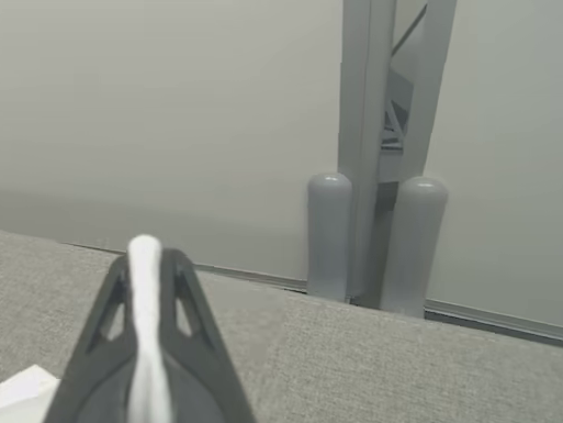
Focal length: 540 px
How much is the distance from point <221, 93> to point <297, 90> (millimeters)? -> 57 millimeters.
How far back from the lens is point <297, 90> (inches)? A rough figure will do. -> 16 inches.
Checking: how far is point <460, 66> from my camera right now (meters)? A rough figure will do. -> 0.38 meters.
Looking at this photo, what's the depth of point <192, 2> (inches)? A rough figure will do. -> 14 inches.
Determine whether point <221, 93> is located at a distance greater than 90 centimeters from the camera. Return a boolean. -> False
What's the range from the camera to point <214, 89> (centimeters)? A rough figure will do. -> 41 centimeters.
